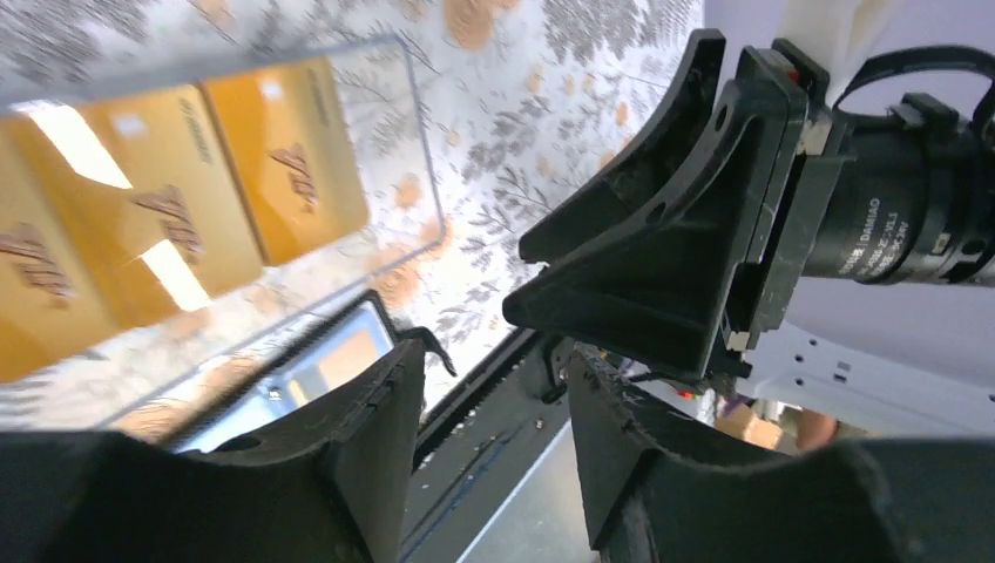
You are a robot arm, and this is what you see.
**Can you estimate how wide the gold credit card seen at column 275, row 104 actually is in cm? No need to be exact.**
6 cm

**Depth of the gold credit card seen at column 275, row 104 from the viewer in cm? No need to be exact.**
22 cm

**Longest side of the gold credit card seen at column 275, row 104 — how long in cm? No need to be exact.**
8 cm

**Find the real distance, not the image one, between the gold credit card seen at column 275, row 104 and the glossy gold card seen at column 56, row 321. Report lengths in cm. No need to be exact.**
12 cm

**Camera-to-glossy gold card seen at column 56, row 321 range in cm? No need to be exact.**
18 cm

